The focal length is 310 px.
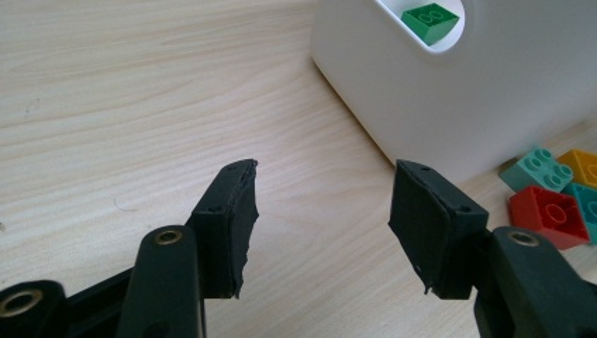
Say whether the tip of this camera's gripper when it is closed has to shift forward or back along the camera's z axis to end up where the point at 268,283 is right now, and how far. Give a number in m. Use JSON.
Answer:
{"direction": "forward", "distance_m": 0.046}

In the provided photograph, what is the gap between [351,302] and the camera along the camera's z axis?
0.533 ft

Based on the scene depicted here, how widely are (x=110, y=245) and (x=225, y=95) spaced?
0.125 m

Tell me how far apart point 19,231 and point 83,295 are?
133 millimetres

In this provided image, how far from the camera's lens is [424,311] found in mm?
166

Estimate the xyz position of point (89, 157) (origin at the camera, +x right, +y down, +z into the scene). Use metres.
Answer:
(-0.125, -0.007, 0.181)

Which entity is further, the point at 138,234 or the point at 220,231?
the point at 138,234

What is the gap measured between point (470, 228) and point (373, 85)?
0.135 m

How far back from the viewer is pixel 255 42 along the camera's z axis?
0.868ft

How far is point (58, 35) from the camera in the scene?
0.753 ft

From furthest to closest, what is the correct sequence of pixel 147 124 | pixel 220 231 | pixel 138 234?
pixel 147 124
pixel 138 234
pixel 220 231

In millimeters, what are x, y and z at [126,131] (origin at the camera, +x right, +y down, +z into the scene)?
(-110, -24, 195)

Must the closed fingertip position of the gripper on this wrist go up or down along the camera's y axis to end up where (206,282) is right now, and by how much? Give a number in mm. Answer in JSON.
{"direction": "down", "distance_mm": 21}

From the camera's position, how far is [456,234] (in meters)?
0.074

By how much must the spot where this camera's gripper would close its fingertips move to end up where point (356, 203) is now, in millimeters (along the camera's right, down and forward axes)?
(28, 14, 82)

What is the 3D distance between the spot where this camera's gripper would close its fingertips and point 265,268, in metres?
0.073

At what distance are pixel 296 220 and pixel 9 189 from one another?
156 millimetres

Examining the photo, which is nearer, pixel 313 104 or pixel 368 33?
pixel 368 33

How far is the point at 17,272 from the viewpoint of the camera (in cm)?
14.2

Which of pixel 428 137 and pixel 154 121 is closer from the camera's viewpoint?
pixel 428 137

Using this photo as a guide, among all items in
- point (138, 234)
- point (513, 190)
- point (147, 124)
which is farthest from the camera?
point (513, 190)

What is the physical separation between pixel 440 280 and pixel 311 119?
165 mm

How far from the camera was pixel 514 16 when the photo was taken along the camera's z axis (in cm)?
11.2

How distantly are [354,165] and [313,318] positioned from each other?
10.2cm

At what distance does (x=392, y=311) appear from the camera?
0.536ft

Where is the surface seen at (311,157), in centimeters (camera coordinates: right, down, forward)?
(0.9, -0.8, 20.9)

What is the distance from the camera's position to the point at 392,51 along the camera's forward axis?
16.7cm
